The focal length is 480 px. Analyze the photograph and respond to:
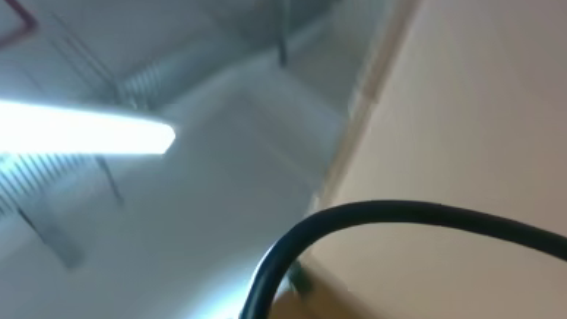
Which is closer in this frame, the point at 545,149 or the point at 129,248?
the point at 545,149

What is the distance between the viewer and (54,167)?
2.03 meters

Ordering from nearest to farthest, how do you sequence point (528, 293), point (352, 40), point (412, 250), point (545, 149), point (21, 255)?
point (545, 149) < point (528, 293) < point (412, 250) < point (21, 255) < point (352, 40)

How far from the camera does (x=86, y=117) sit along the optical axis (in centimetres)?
173.5

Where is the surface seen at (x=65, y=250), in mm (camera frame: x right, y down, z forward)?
(-1146, 479, 2385)

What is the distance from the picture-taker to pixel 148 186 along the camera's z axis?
2.62 m

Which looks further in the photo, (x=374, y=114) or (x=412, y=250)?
(x=412, y=250)

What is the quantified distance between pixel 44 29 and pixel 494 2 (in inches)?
76.26

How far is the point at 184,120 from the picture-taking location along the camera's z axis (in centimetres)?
271.0

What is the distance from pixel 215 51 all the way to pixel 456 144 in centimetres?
197.4

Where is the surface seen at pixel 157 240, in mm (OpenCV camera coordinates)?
(-679, 435, 2481)

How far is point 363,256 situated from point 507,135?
39.9 cm

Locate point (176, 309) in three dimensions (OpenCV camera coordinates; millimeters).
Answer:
(-544, 758, 2333)

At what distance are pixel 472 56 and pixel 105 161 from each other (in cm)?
217.3

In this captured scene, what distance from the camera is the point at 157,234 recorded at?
98.34 inches

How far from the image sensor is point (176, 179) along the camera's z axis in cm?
265.8

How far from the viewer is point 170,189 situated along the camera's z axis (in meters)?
2.62

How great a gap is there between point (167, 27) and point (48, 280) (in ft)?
4.61

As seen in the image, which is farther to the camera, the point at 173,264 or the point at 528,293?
the point at 173,264

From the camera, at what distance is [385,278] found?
0.87 metres

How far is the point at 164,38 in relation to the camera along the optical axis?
2254 mm

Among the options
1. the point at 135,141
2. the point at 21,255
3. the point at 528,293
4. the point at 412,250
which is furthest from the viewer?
the point at 21,255

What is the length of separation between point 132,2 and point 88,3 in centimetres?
20.9
